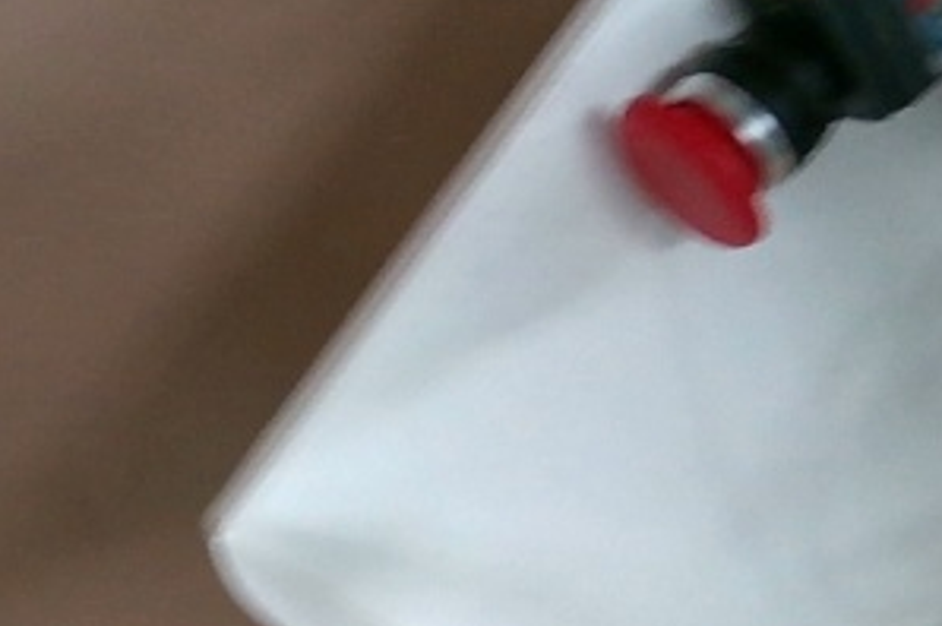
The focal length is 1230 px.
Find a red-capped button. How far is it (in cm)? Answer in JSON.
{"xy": [687, 159], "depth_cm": 24.0}
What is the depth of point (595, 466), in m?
0.289
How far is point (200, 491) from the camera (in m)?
0.436
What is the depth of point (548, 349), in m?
0.271
